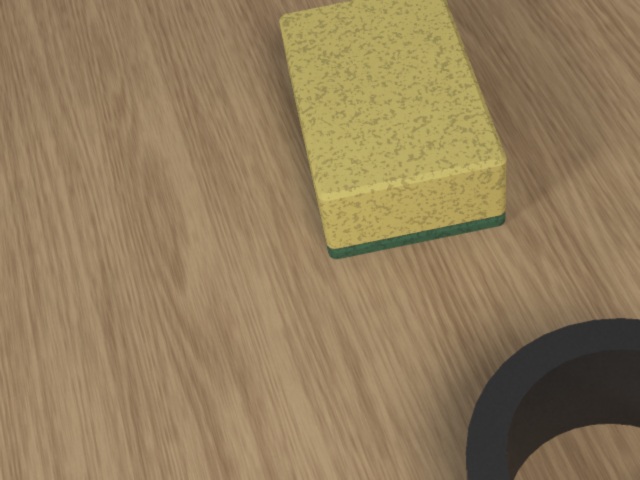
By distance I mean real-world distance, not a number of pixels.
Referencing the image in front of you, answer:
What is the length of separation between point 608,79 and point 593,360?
184 mm

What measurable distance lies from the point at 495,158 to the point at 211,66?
173 mm

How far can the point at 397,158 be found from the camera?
43.0 centimetres

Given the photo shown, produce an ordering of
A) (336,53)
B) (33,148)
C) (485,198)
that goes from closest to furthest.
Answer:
(485,198)
(336,53)
(33,148)

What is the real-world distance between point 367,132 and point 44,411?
166mm

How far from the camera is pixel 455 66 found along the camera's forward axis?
45.9 centimetres

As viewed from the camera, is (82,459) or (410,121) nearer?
(82,459)

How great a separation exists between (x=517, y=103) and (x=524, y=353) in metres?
0.171

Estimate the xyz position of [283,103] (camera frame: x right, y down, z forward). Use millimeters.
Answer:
(-17, -63, 515)

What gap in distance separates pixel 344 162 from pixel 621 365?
134 mm

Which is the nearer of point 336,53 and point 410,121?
point 410,121

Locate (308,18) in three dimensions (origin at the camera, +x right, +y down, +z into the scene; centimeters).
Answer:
(-0.5, -9.8, 49.0)

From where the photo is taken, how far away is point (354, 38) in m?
0.478

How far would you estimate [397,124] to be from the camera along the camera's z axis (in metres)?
0.442

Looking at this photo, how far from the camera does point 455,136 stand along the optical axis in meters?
0.434

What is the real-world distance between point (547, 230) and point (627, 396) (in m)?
0.094

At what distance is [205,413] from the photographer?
0.415 m

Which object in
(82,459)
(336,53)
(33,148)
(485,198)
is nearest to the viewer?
(82,459)

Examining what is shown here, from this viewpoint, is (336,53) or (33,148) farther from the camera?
(33,148)

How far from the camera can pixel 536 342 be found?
0.361 metres

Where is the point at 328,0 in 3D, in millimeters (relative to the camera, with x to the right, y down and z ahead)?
(4, -121, 558)

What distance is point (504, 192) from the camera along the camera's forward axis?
1.439 ft

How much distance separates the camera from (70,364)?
436 millimetres
